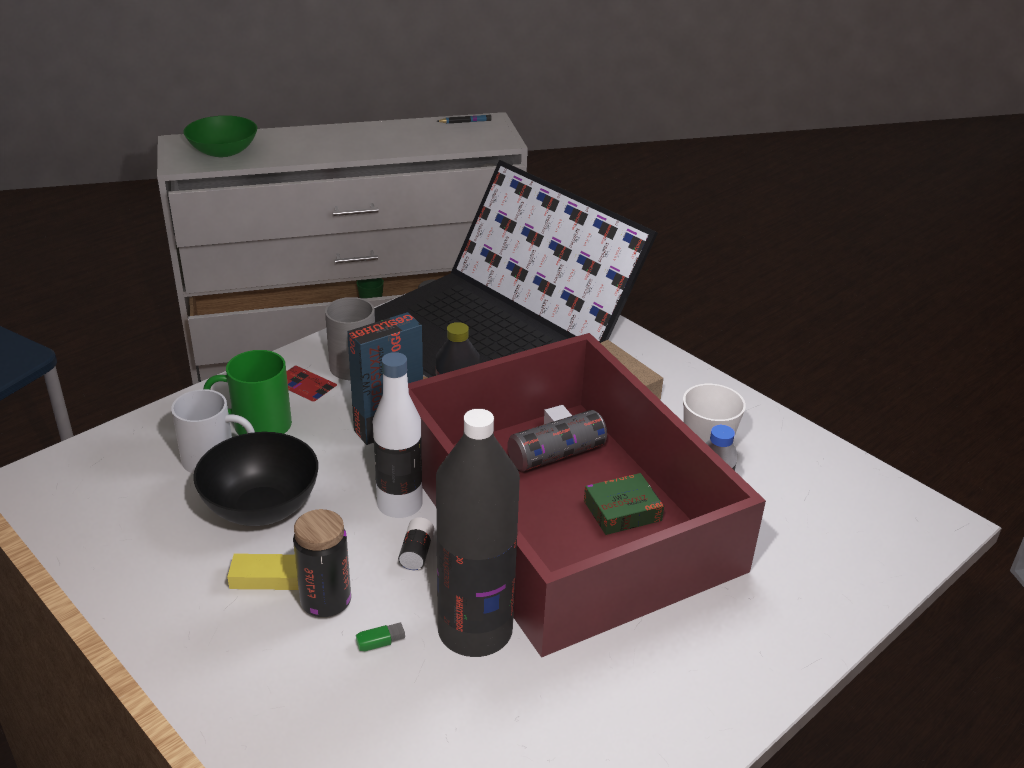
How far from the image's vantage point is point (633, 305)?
3.514 meters

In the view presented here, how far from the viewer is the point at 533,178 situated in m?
1.847

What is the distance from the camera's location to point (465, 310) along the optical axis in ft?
6.014

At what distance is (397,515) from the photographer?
1.443 metres

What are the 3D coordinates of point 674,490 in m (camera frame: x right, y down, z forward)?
(0.216, 0.141, 1.473)

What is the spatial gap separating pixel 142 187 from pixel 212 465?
2909mm

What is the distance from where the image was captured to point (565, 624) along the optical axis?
49.34 inches

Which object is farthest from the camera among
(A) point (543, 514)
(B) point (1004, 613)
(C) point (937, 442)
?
(C) point (937, 442)

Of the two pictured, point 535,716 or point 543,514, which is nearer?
point 535,716

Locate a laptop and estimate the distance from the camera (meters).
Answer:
(530,271), 1.833 meters

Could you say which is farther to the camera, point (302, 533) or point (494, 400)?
point (494, 400)

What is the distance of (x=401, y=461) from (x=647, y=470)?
35.2 centimetres

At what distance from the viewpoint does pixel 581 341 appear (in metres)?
1.579

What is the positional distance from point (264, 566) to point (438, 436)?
264 mm

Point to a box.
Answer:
(623, 503)

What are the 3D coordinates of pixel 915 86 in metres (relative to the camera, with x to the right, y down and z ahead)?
(1.711, -1.261, 4.702)

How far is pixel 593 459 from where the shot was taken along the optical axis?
1.549 meters

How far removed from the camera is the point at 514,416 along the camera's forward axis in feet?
5.235

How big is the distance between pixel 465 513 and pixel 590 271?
722 millimetres
